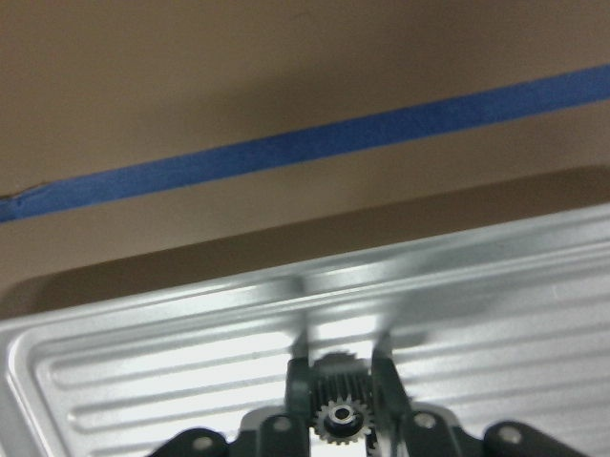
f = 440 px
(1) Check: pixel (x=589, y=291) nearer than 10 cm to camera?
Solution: no
